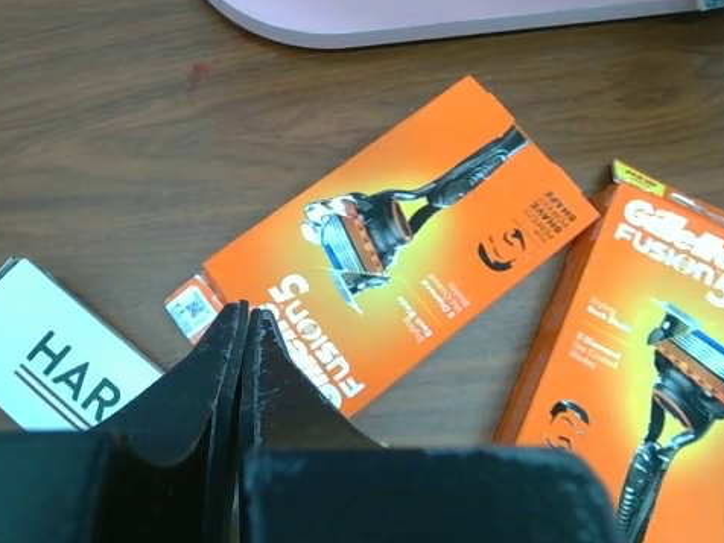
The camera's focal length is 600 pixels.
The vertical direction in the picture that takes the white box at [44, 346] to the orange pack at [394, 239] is up.
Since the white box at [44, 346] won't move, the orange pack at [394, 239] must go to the left in the image to meet it.
